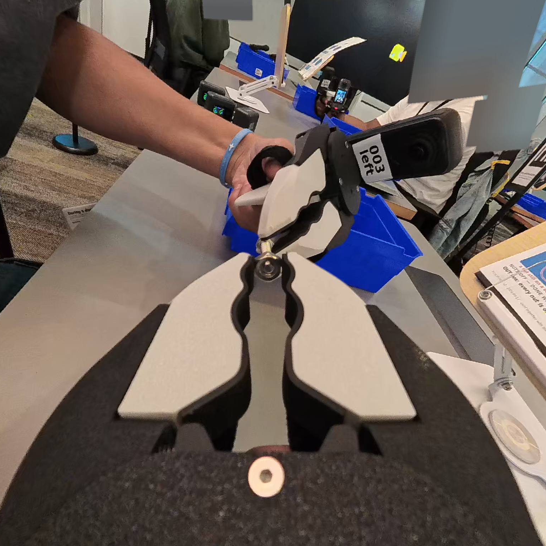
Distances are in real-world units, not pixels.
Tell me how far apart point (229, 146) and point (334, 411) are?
31.5 cm

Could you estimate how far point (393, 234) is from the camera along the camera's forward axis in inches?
20.33

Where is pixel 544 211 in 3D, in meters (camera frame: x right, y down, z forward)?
(2.216, -0.495, 2.387)

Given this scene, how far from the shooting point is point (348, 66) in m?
3.396

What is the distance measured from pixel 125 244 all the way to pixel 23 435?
226 millimetres

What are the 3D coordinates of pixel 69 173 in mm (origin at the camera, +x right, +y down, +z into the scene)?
(-1164, -565, 1635)

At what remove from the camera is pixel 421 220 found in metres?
1.342

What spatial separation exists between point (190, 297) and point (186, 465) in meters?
0.055

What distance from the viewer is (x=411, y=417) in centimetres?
6.2

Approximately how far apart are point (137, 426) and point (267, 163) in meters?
0.203

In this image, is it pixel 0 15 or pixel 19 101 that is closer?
pixel 0 15

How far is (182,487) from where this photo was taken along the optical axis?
1.85 inches

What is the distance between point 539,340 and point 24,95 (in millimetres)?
541

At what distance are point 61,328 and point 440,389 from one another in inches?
11.64

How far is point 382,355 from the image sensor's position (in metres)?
0.077

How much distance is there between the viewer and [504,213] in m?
1.074

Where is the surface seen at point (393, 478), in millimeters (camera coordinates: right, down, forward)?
(21, 35, 49)

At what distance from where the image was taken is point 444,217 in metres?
1.304

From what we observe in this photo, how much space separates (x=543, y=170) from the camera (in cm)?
91.0
